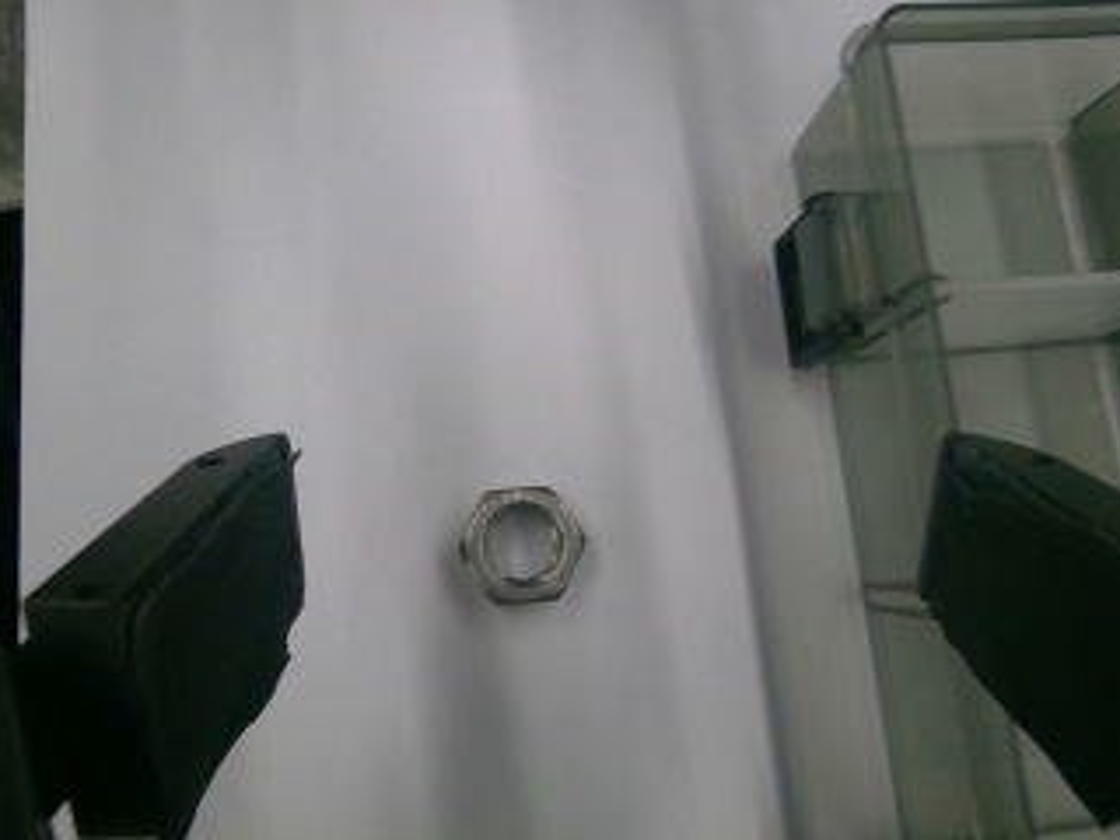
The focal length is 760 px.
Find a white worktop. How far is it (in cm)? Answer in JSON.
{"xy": [379, 211], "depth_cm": 15.9}
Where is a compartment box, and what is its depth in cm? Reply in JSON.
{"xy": [1062, 299], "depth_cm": 12.7}
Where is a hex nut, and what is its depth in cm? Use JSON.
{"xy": [526, 544], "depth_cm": 15.0}
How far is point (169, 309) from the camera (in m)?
0.15
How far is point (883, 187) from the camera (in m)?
0.12
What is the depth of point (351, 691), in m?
0.14
